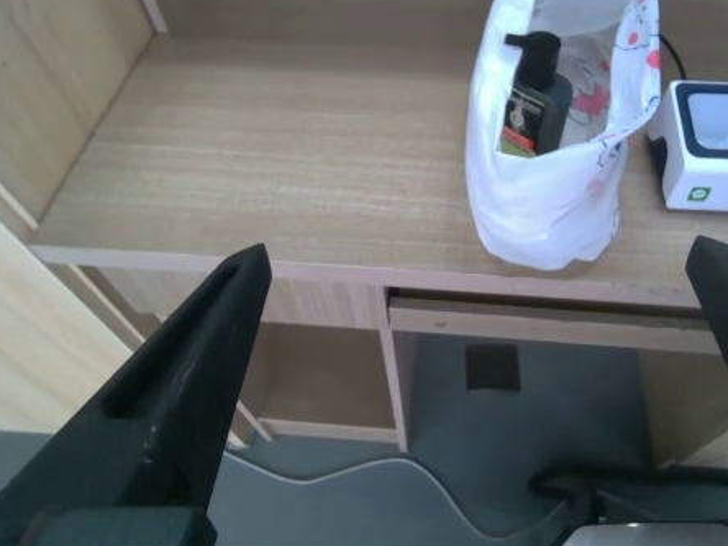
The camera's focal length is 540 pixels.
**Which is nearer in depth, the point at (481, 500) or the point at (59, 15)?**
point at (59, 15)

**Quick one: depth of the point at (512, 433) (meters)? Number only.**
1.014

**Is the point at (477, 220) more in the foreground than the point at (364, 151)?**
Yes.

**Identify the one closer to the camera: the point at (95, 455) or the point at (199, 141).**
point at (95, 455)

